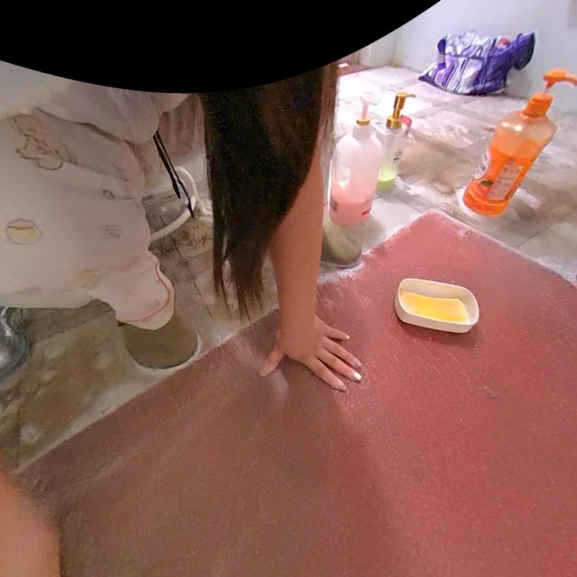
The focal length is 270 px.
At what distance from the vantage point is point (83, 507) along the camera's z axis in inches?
12.65

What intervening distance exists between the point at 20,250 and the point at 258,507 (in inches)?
14.02

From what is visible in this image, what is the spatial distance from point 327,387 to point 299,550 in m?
0.182

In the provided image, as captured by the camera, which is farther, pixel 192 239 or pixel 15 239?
pixel 192 239

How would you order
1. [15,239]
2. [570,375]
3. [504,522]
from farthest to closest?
1. [570,375]
2. [504,522]
3. [15,239]

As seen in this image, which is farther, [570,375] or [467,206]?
[467,206]

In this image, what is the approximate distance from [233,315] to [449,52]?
134.1 cm

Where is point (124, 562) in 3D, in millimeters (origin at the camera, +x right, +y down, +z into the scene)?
(-176, 294, 295)

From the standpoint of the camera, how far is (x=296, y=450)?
36.6 centimetres

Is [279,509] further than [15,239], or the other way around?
[279,509]

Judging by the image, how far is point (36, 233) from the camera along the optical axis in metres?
0.152

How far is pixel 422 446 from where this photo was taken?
0.355m

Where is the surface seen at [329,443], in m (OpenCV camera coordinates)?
(0.055, 0.207, 0.368)

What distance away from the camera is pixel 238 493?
0.340 m

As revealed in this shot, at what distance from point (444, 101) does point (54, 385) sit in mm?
1438

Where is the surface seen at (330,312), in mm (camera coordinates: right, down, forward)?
(76, 42, 493)

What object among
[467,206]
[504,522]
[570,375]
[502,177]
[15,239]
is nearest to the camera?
[15,239]

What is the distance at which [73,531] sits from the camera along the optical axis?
0.307 meters

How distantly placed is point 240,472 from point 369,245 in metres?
0.474

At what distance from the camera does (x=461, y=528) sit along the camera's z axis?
0.994 ft

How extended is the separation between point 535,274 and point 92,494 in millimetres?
805

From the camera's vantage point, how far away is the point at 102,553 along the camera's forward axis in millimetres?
299

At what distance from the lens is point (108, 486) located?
0.334 m
